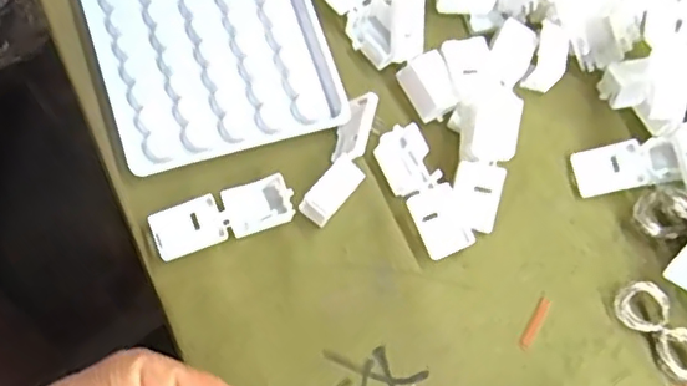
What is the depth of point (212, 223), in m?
0.278
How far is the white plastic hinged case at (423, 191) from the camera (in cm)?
29.3
